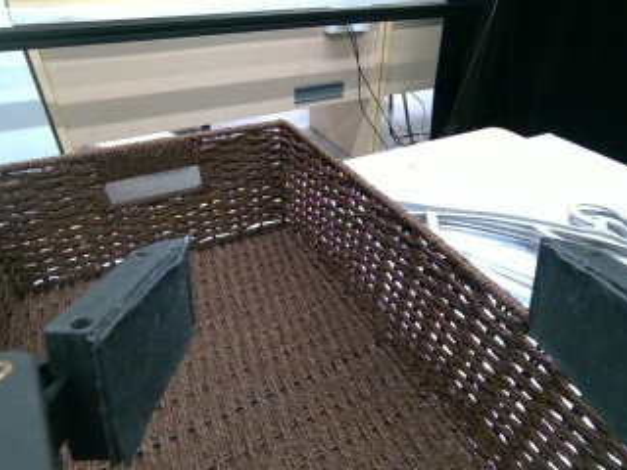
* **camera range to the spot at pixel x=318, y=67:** 158.5 centimeters
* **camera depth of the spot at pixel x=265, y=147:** 40.1 centimeters
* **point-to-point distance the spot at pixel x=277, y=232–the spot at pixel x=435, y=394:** 22.8 centimeters
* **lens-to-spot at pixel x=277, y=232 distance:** 44.1 centimeters
